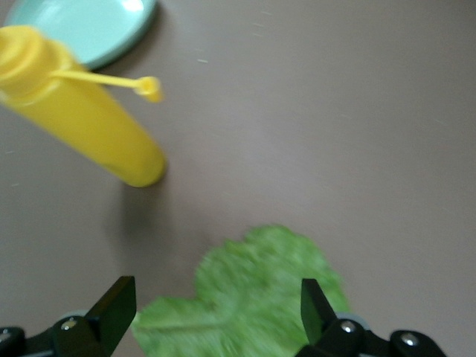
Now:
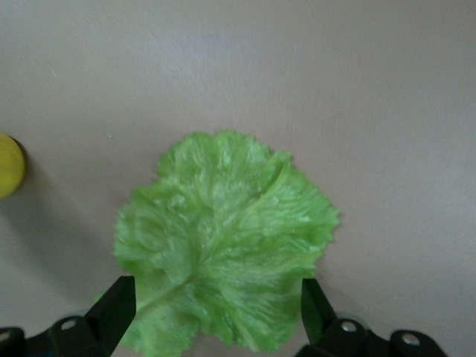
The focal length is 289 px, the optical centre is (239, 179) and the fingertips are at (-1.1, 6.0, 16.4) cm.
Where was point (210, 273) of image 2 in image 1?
[241, 329]
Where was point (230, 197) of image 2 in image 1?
[286, 284]
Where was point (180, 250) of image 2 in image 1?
[233, 299]
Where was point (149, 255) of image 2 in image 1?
[214, 289]
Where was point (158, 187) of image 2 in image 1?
[238, 246]
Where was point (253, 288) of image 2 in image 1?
out of view
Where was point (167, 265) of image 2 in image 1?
[220, 304]
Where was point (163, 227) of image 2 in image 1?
[233, 277]
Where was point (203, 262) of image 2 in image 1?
[238, 316]
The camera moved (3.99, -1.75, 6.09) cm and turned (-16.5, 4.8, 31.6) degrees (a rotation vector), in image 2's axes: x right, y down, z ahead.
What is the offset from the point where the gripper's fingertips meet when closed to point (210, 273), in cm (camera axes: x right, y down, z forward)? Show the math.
In image 1: (241, 329)
Lens distortion: small
Corrected for the turn = (241, 329) rotated by (16.5, -4.8, -31.6) degrees = (268, 224)
Shift in x = 268 - 210 = 58 px
Pixels from centre = 268 - 239 = 29 px
Depth = (focal length * move right - pixels from centre * move ahead) / shift = (289 * 3.99 - 29 * 6.09) / 58 = (1153.11 - 176.61) / 58 = 976.5 / 58 = 16.8 cm
Right of the camera = (x - centre x) * depth / focal length = (210 - 239) * 16.8 / 289 = -1.7 cm
Down from the camera = (y - centre y) * depth / focal length = (273 - 179) * 16.8 / 289 = 5.5 cm
From the fingertips = (right, down, depth) - fingertips = (-1.7, 5.5, 16.8) - (-1.1, 6.0, 16.4) = (-0.6, -0.5, 0.4) cm
Is that point where the fingertips would close? yes
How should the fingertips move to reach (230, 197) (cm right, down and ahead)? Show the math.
In image 1: (286, 284)
Lens distortion: small
Corrected for the turn = (286, 284) rotated by (16.5, -4.8, -31.6) degrees = (284, 169)
Shift in x = 284 - 230 = 54 px
Pixels from centre = 284 - 239 = 45 px
Depth = (focal length * move right - pixels from centre * move ahead) / shift = (289 * 3.99 - 45 * 6.09) / 54 = (1153.11 - 274.05) / 54 = 879.06 / 54 = 16.3 cm
Right of the camera = (x - centre x) * depth / focal length = (230 - 239) * 16.3 / 289 = -0.5 cm
Down from the camera = (y - centre y) * depth / focal length = (197 - 179) * 16.3 / 289 = 1.0 cm
From the fingertips = (right, down, depth) - fingertips = (-0.5, 1.0, 16.3) - (-1.1, 6.0, 16.4) = (0.6, -5.0, -0.1) cm
Is that point where the fingertips would close? no
